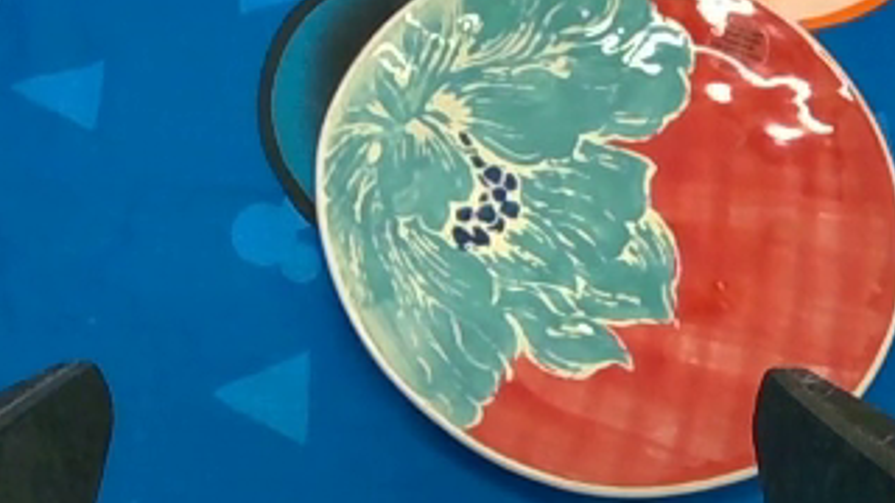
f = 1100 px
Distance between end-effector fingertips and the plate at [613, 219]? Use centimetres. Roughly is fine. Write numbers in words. Twenty-seven centimetres
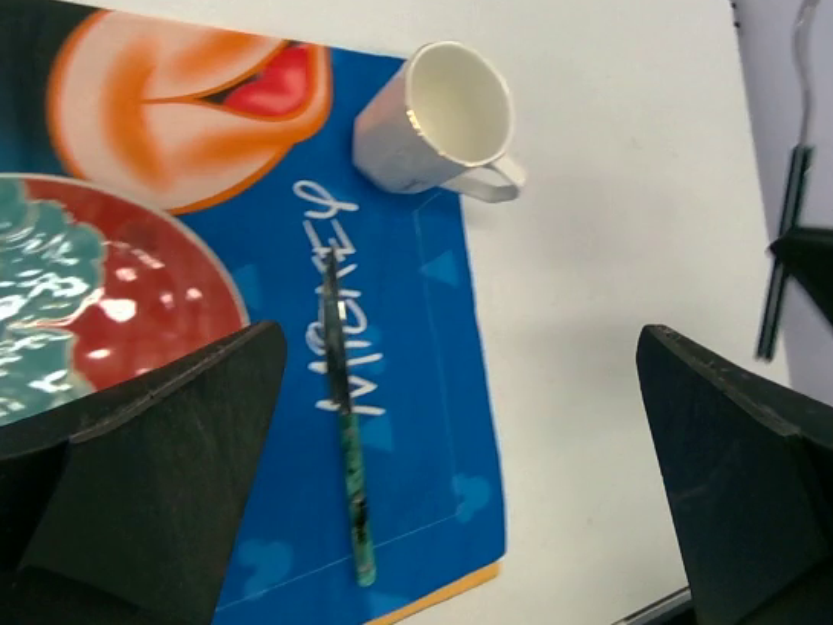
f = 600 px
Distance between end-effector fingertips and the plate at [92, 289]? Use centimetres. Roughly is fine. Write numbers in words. Twenty-eight centimetres
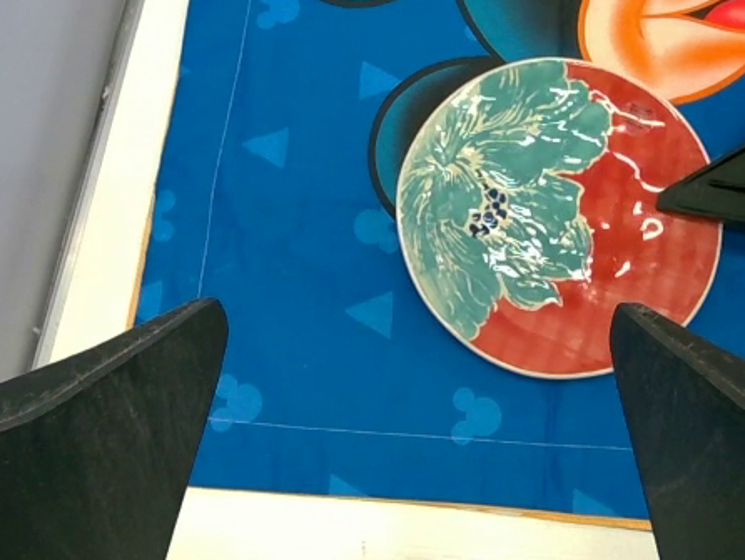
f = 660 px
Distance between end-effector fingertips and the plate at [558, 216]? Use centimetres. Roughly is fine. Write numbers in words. Thirty-one centimetres
